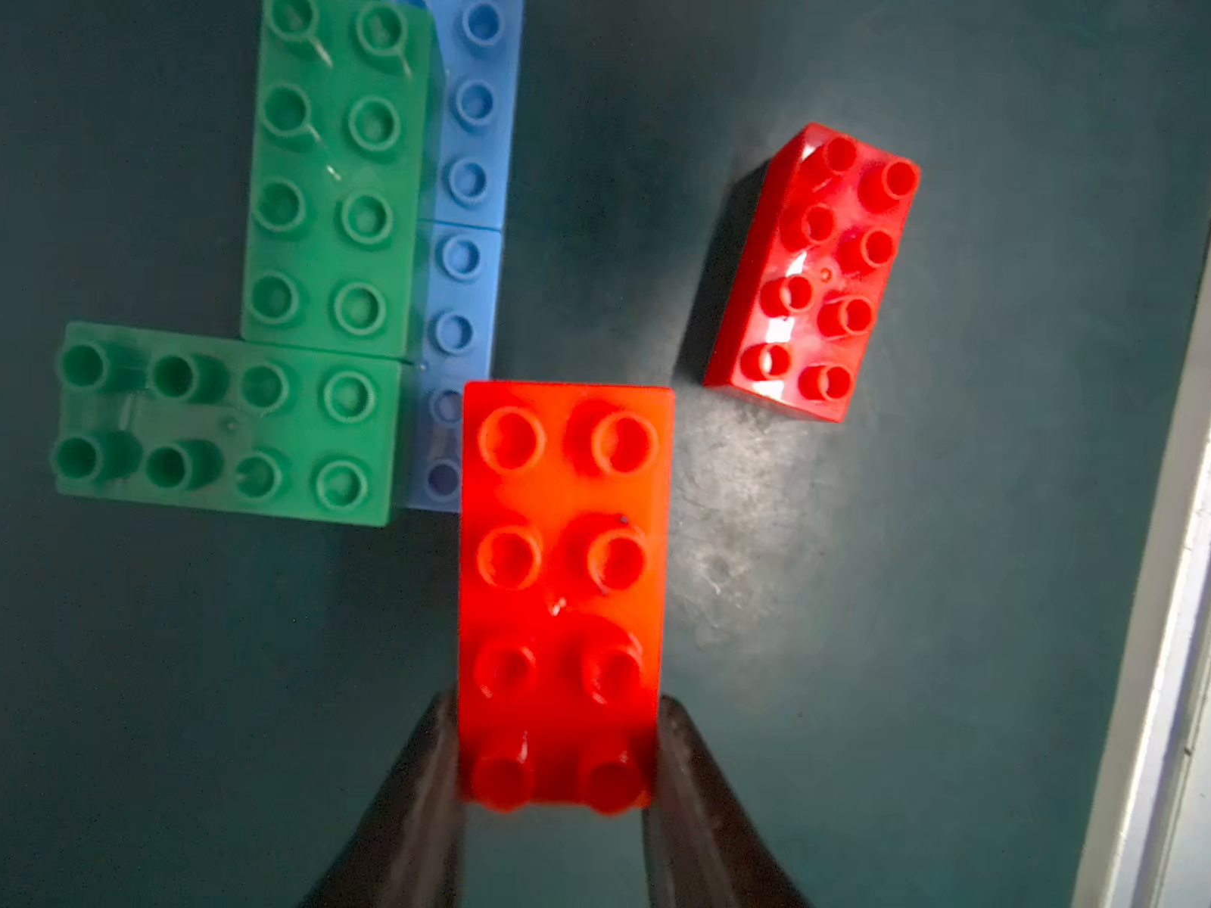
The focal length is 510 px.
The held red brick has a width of 0.031 m.
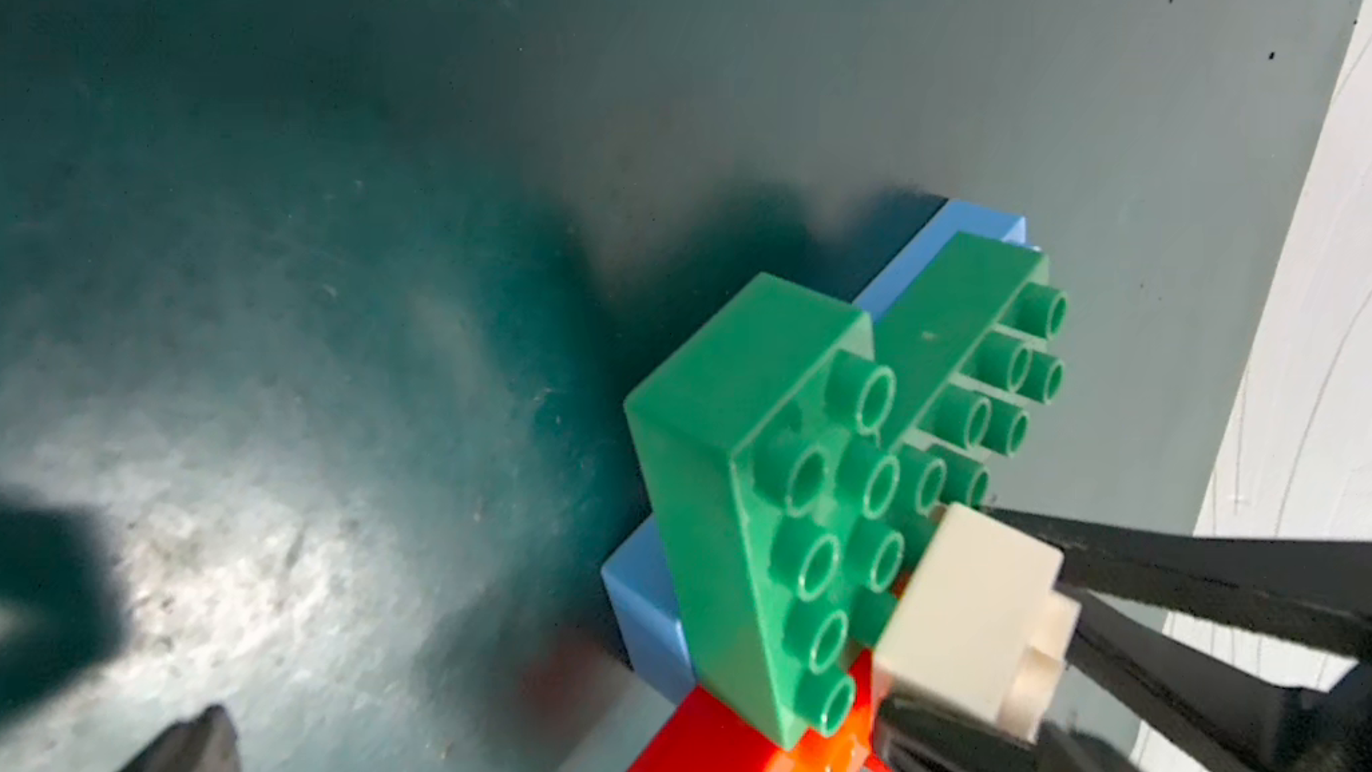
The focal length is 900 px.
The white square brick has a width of 0.027 m.
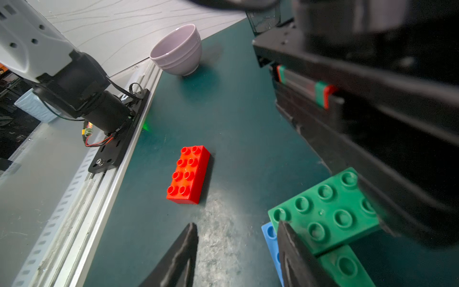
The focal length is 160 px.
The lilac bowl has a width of 0.106 m.
